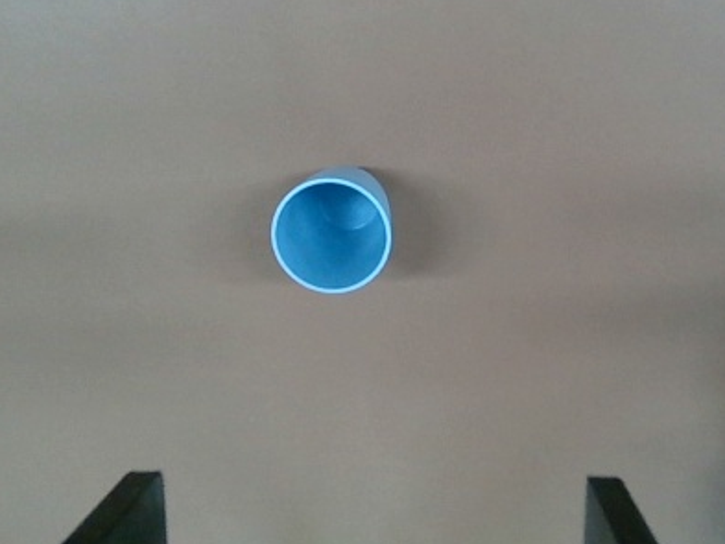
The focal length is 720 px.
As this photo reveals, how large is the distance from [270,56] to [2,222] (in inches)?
10.34

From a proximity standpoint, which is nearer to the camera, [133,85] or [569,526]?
[133,85]

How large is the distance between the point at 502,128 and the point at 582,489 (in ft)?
1.107

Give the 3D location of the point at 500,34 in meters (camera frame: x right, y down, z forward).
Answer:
(0.103, -0.177, 0.516)

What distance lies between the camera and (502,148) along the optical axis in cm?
54.5

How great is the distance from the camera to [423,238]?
576 mm

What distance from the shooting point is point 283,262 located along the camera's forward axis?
1.568 ft

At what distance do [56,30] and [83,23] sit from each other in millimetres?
22

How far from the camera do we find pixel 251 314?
61.3cm

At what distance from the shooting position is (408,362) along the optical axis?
615mm

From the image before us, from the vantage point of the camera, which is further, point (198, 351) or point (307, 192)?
point (198, 351)

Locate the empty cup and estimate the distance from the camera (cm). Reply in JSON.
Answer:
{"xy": [331, 233], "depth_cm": 56.7}

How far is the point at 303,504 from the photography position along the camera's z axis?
672mm

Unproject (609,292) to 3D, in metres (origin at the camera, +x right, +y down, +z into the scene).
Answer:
(0.204, 0.017, 0.576)

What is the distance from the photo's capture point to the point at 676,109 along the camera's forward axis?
521 mm

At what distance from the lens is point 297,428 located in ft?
2.121

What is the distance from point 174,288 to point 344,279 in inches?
7.32
